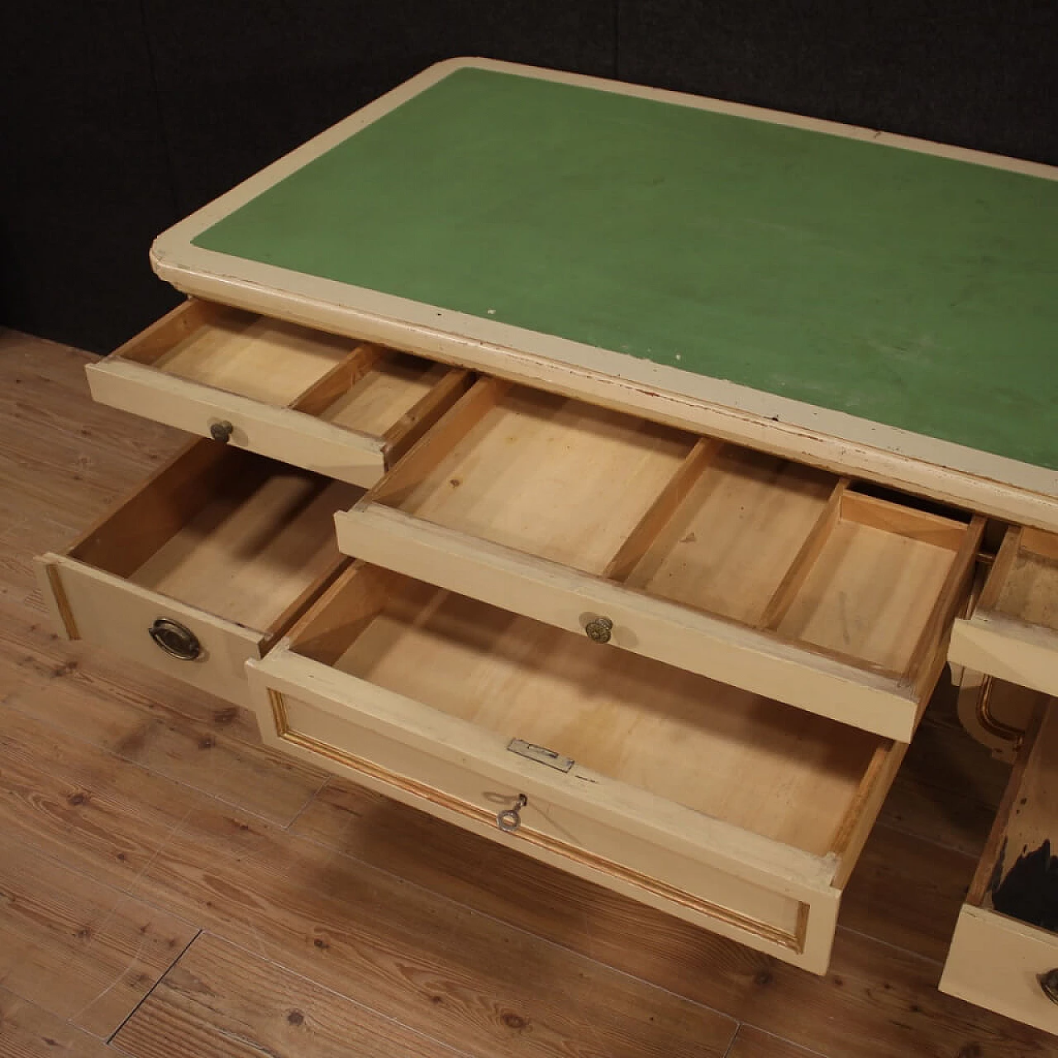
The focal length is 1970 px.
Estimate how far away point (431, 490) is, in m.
1.947
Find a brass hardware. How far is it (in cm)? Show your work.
Position in the image: (540, 755)
Edges: (508, 743), (573, 765)
Size in the image = √((573 − 508)² + (765 − 743)²) = 69 px
Real size ≈ 6.1 cm
Distance from the camera = focal length × real size / size in the image = 1970 × 6.1 / 69 = 174.2 cm
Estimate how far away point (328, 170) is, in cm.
220.5
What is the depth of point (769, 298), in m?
1.946
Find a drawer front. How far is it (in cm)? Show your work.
Position in the image: (581, 706)
Edges: (279, 648), (856, 854)
Size in the image = √((856 − 279)² + (854 − 648)²) = 613 px
Real size ≈ 58.4 cm
Distance from the camera = focal length × real size / size in the image = 1970 × 58.4 / 613 = 187.7 cm
